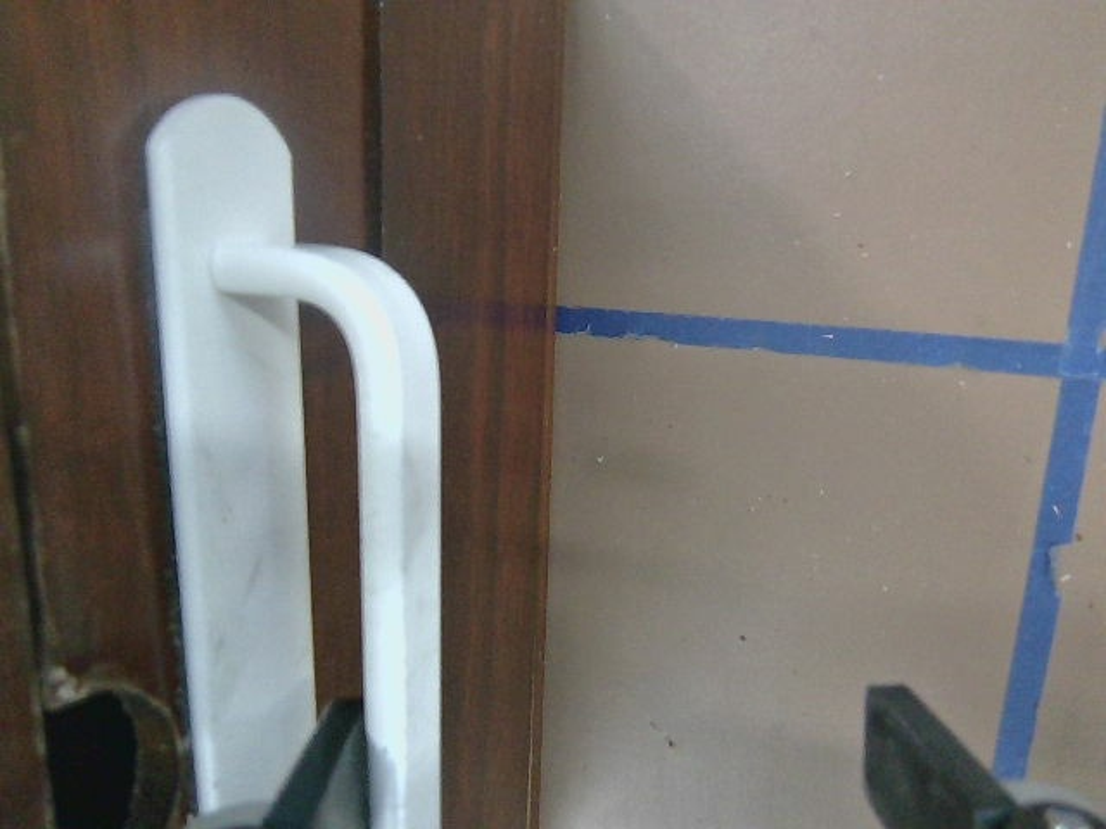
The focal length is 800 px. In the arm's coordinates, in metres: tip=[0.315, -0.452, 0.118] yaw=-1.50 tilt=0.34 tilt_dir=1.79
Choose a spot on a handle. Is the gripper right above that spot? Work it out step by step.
Handle: at (232, 275)
Where the gripper would land: (710, 533)
Offset right in the image ≈ -0.043 m
Offset up in the image ≈ 0.086 m
Image right, in the arm's axes = (cos(yaw), sin(yaw)) = (cos(-1.50), sin(-1.50)) = (0.071, -0.997)
Image up, in the arm's axes = (-sin(yaw), cos(yaw)) = (0.997, 0.071)
Move = offset right · image right + offset up · image up = -0.043 · (0.071, -0.997) + 0.086 · (0.997, 0.071) = (0.083, 0.049) m
Goal = tip + move = (0.315, -0.452) + (0.083, 0.049) = (0.398, -0.403) m
Length of the move = √(0.083² + 0.049²) = 0.096 m
Lined up (within 0.02 m)? 0.096 ≥ 0.02, so no
